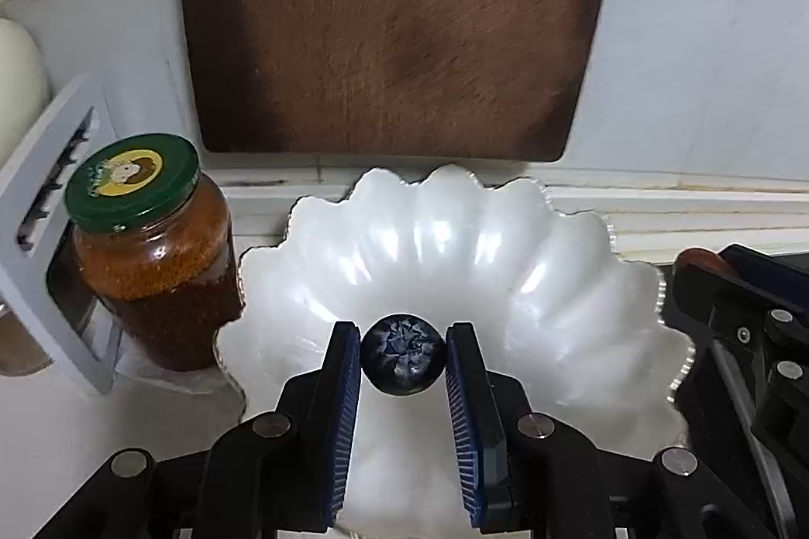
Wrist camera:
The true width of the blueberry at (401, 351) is 2.1 centimeters.
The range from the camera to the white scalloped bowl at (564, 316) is 33.5 centimeters.
